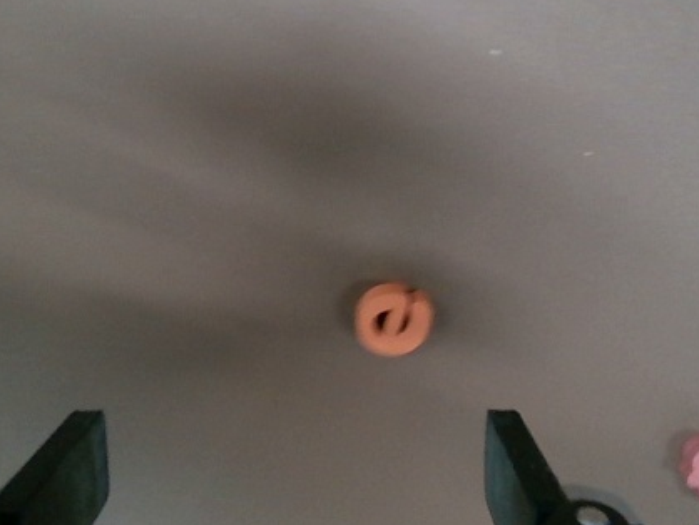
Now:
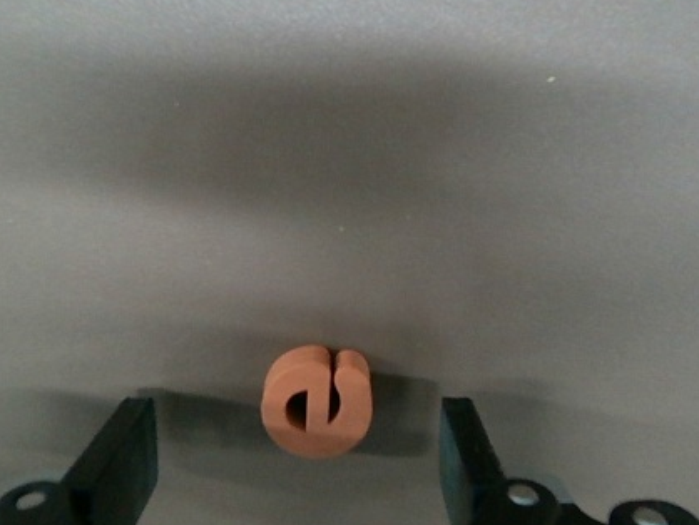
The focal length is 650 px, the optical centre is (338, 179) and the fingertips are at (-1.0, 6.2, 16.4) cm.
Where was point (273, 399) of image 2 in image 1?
[367, 312]
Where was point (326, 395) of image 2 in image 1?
[402, 315]
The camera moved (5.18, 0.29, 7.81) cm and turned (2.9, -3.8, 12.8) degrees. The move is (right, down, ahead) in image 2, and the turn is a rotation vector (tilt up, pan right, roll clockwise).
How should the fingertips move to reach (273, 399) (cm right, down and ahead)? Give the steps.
Same point in image 1: (367, 312)
Lens distortion: small
Corrected for the turn = (367, 312) rotated by (-2.9, 3.8, -12.8) degrees = (444, 333)
Shift in x = 444 - 273 = 171 px
Pixels from centre = 444 - 338 = 106 px
Depth = (focal length × move right - pixels from centre × move ahead) / shift = (650 × 5.18 - 106 × 7.81) / 171 = (3367 - 827.86) / 171 = 2539.14 / 171 = 14.8 cm
Right of the camera = (x - centre x) × depth / focal length = (273 - 338) × 14.8 / 650 = -1.5 cm
Down from the camera = (y - centre y) × depth / focal length = (399 - 179) × 14.8 / 650 = 5.0 cm
From the fingertips = (right, down, depth) - fingertips = (-1.5, 5.0, 14.8) - (-1.0, 6.2, 16.4) = (-0.5, -1.2, -1.6) cm
If I closed now, would that point be between the fingertips? maybe
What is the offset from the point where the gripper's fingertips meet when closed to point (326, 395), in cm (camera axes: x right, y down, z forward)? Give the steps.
Same point in image 1: (402, 315)
Lens distortion: small
Corrected for the turn = (402, 315) rotated by (-2.9, 3.8, -12.8) degrees = (480, 328)
Shift in x = 480 - 326 = 154 px
Pixels from centre = 480 - 338 = 142 px
Depth = (focal length × move right - pixels from centre × move ahead) / shift = (650 × 5.18 - 142 × 7.81) / 154 = (3367 - 1109.02) / 154 = 2257.98 / 154 = 14.7 cm
Right of the camera = (x - centre x) × depth / focal length = (326 - 338) × 14.7 / 650 = -0.3 cm
Down from the camera = (y - centre y) × depth / focal length = (395 - 179) × 14.7 / 650 = 4.9 cm
From the fingertips = (right, down, depth) - fingertips = (-0.3, 4.9, 14.7) - (-1.0, 6.2, 16.4) = (0.7, -1.3, -1.7) cm
If I closed now, would that point be between the fingertips? maybe
